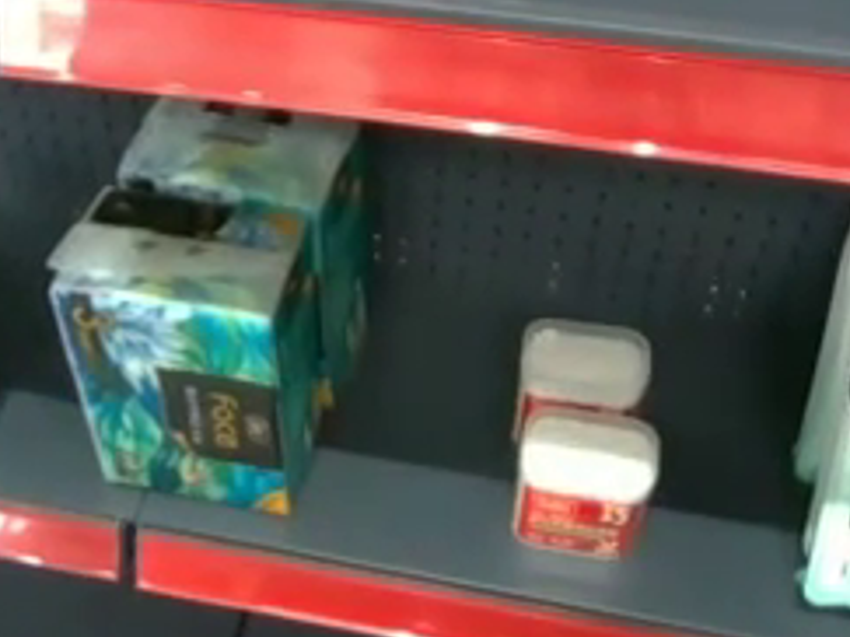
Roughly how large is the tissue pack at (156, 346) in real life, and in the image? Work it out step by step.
Real span ≈ 15.1 cm
Edge pixels: (63, 337), (317, 363)
Apparent span = √((317 - 63)² + (363 - 337)²) = 255 px
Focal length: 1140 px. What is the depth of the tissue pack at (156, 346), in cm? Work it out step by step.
Distance = focal length × real span / apparent span = 1140 × 15.1 / 255 = 67.5 cm
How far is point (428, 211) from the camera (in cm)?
84.3
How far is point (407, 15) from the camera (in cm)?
43.2
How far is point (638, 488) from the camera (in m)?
0.674
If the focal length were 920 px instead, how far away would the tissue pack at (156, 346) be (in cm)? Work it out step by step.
Distance = focal length × real span / apparent span = 920 × 15.1 / 255 = 54.5 cm
